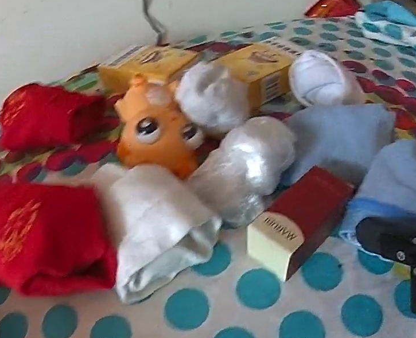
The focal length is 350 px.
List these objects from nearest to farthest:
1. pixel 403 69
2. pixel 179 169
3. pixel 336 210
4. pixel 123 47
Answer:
1. pixel 336 210
2. pixel 179 169
3. pixel 403 69
4. pixel 123 47

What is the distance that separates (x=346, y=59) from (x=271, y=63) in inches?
4.69

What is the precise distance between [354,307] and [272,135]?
4.13 inches

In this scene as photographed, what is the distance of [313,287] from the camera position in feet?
0.586

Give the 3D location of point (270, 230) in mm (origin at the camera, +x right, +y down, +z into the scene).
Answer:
(31, 31, 173)

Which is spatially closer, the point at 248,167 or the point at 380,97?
the point at 248,167

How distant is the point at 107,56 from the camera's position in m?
0.391

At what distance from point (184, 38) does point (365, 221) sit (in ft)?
1.067

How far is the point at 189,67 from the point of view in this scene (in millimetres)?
313

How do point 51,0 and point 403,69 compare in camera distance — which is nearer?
point 51,0

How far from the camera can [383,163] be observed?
0.186 meters

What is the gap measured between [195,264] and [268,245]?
0.041m

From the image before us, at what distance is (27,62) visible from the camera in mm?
350

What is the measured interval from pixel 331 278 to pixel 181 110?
0.144 m

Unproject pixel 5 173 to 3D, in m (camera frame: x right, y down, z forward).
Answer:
(-0.178, -0.004, 0.277)

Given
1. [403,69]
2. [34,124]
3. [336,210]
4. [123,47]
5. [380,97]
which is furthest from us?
[123,47]

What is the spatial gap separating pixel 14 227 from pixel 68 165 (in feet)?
0.381

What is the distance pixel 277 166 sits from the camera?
0.636 feet

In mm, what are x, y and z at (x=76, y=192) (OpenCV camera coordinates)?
(-70, 10, 178)

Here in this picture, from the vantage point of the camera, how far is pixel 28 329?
173 millimetres

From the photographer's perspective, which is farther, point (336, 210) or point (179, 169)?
point (179, 169)

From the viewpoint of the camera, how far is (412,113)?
28.7cm

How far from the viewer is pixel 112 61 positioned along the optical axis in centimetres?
32.9
